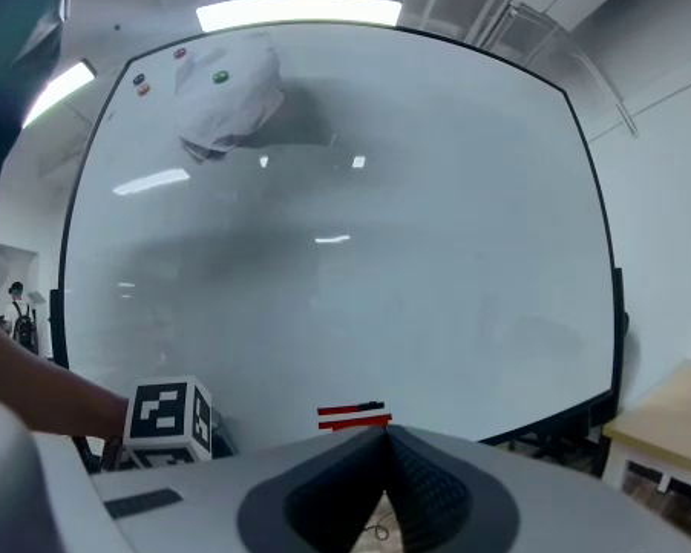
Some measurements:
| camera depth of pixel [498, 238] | 342 mm |
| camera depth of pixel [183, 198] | 333 mm |
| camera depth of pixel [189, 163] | 343 mm |
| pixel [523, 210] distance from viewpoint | 354 mm |
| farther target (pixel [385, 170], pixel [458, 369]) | pixel [385, 170] |
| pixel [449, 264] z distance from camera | 330 mm |
